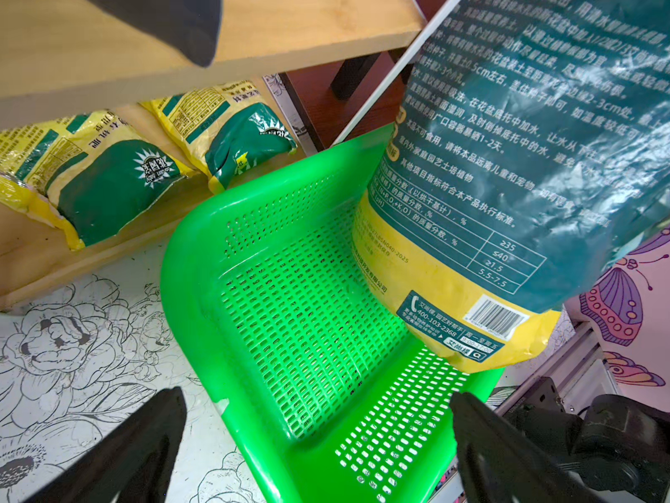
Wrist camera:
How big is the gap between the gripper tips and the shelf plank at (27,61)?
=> approx. 12.9 cm
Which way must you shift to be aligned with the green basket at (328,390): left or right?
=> right
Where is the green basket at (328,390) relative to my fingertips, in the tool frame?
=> right by 1.2 cm, down by 17.7 cm, forward by 14.3 cm
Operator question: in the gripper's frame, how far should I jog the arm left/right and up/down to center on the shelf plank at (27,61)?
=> left by 8.1 cm, up by 9.6 cm
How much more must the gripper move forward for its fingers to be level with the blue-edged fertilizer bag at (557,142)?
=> approx. 9.5 cm
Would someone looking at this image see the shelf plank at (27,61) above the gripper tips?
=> yes
